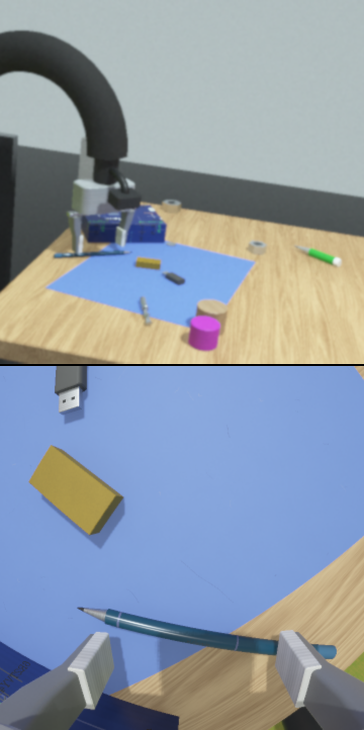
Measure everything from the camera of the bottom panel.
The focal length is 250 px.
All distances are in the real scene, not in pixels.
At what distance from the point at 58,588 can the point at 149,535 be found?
0.060 meters

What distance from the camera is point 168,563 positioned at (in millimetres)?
116

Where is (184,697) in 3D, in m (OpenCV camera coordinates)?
(0.001, 0.089, 0.128)

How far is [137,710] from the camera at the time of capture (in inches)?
4.94

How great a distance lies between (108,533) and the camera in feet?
0.378

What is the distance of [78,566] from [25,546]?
3.6cm

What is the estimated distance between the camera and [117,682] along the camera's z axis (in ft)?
0.421

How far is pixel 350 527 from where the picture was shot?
10.8cm

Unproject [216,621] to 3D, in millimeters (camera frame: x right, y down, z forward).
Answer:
(17, 37, 119)

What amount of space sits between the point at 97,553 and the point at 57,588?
3.3 cm

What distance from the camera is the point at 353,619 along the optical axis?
0.380 feet

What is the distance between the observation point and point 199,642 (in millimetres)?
112

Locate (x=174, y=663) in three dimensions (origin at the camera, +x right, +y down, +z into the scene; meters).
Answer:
(-0.004, 0.063, 0.124)

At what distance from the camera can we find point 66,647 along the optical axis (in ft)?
0.417

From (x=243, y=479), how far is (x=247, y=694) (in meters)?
0.122

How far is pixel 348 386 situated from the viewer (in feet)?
0.312
